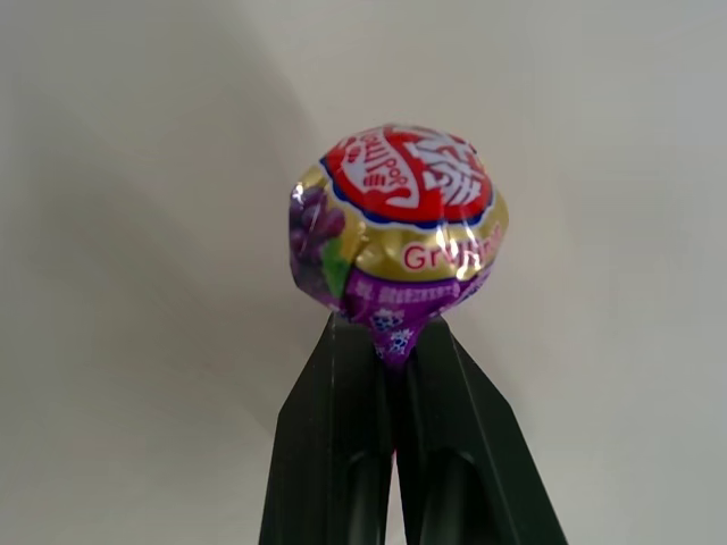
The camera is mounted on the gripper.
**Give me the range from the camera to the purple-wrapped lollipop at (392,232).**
0.060 m or so.

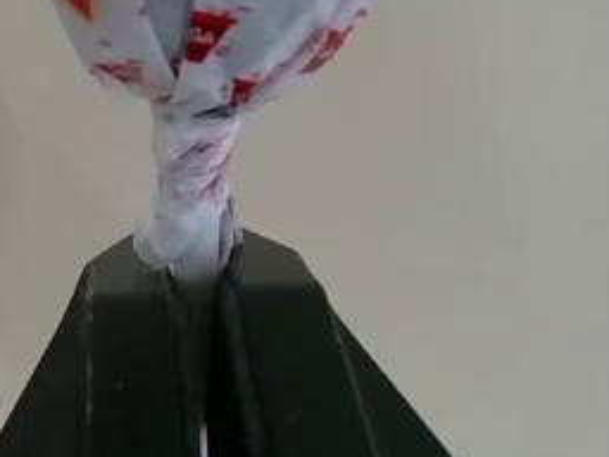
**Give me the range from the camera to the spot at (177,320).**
0.080 m or so.

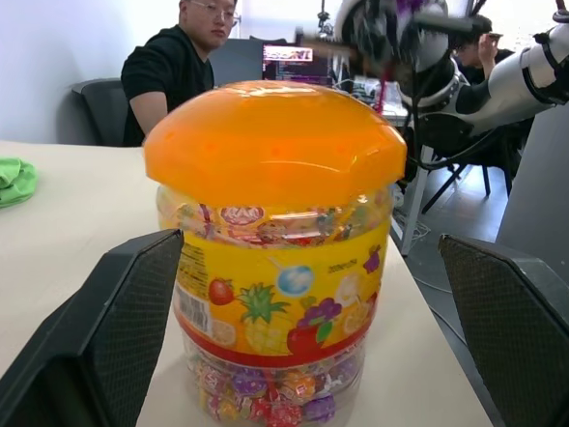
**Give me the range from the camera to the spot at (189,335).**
0.207 m or so.

